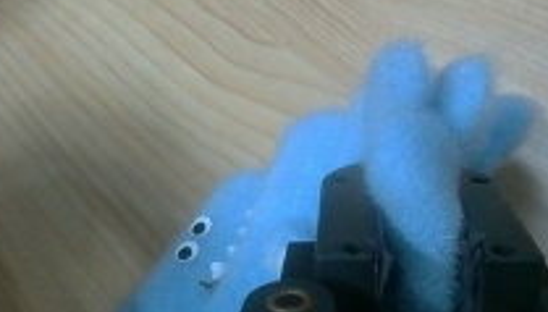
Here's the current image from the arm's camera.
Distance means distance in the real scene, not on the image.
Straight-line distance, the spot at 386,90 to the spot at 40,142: 14.7 cm.
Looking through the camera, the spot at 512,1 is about 15.3 cm away.
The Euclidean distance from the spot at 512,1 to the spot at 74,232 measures 14.6 cm.
